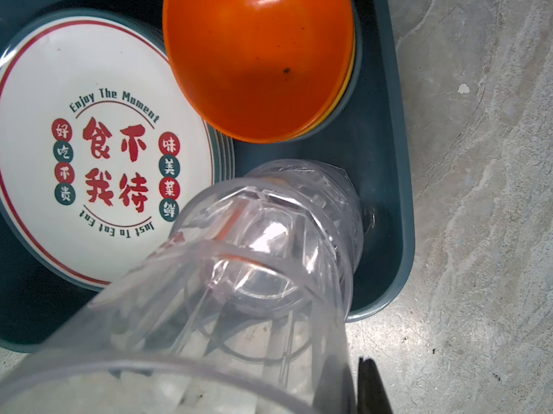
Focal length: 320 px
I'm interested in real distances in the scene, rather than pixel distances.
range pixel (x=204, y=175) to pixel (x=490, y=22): 0.238m
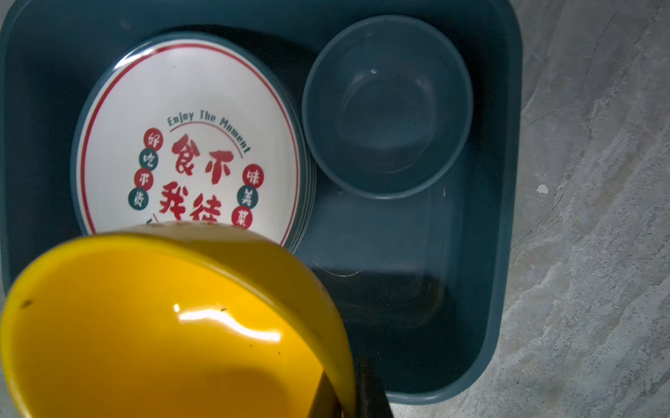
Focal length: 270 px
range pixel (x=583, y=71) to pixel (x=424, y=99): 0.124m
